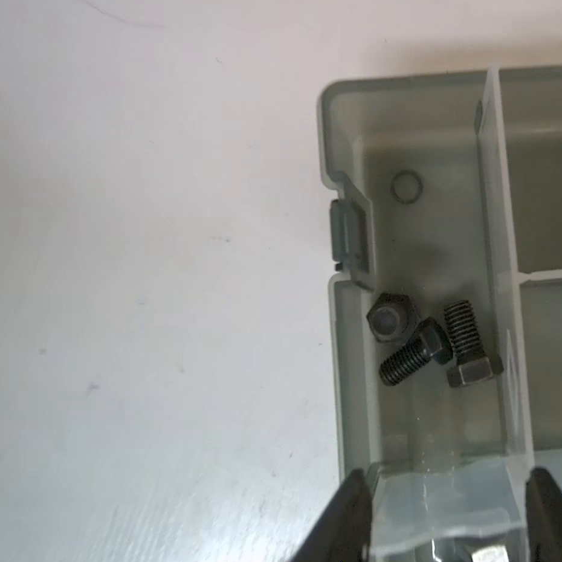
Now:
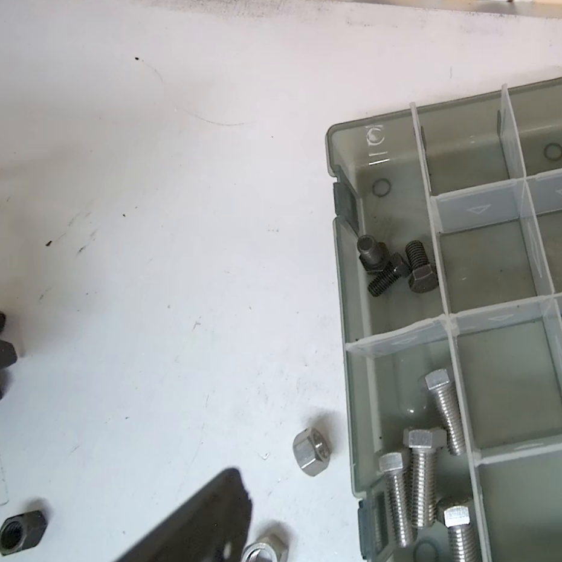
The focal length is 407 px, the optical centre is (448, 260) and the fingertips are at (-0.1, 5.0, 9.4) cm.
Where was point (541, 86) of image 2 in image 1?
out of view
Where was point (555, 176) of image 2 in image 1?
out of view
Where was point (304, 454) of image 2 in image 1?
out of view
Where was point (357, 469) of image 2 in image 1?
out of view
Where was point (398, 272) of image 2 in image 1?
[430, 355]
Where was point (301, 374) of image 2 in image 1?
[266, 488]
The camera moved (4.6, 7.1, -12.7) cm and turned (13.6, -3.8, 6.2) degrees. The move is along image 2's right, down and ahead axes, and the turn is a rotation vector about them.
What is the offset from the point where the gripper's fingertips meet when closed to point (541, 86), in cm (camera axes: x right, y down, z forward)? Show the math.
Match in image 1: out of view, so can't triangulate
Depth ≈ 29.3 cm
Right of the camera ≈ 6.7 cm
Down from the camera ≈ -11.7 cm
Offset = (right, down, depth) − fingertips = (6.7, -11.7, 29.3) − (-0.1, 5.0, 9.4) = (6.8, -16.7, 19.9) cm
If I closed now, would that point be between the fingertips? no
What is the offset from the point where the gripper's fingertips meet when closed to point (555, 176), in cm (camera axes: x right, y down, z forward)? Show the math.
Match in image 1: out of view, so can't triangulate
Depth ≈ 26.0 cm
Right of the camera ≈ 6.8 cm
Down from the camera ≈ -5.0 cm
Offset = (right, down, depth) − fingertips = (6.8, -5.0, 26.0) − (-0.1, 5.0, 9.4) = (6.9, -10.0, 16.6) cm
If I closed now, would that point be between the fingertips? no
